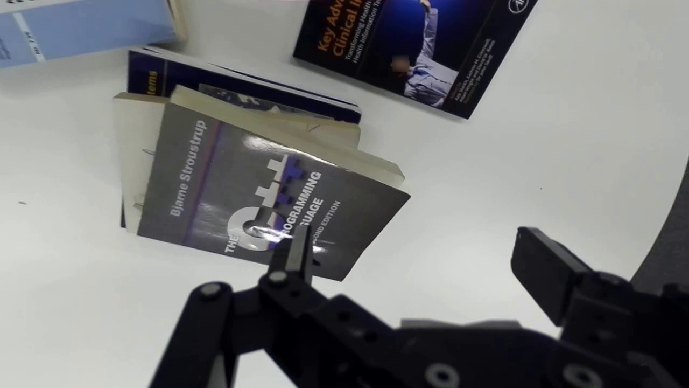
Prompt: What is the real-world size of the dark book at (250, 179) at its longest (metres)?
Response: 0.231 m

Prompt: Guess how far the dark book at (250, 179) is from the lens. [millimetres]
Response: 347 mm

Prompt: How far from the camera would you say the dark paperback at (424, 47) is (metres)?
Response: 0.407 m

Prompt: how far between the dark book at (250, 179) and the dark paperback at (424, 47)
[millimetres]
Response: 239 mm

